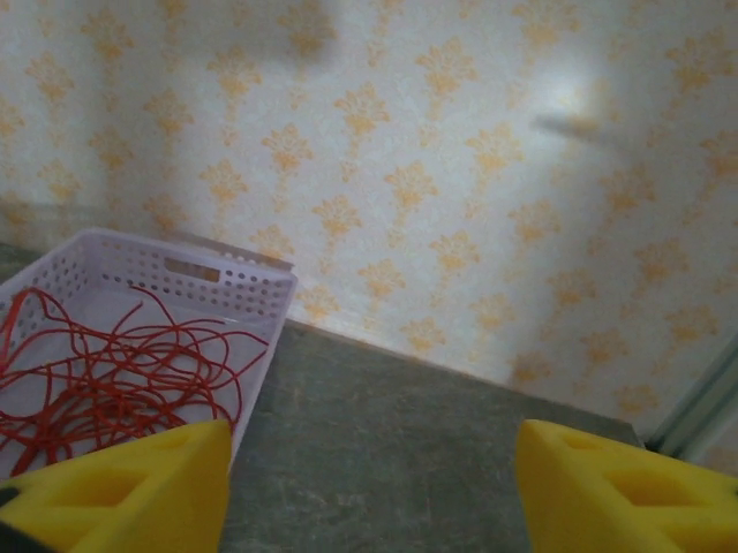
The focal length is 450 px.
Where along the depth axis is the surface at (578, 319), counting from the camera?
Roughly 538 mm.
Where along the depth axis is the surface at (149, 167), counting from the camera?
Roughly 539 mm.
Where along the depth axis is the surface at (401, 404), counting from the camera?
Roughly 518 mm.
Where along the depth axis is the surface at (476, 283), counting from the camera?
Roughly 539 mm.
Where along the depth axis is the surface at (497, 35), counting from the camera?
Roughly 415 mm.
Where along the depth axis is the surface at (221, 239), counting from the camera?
Roughly 568 mm.
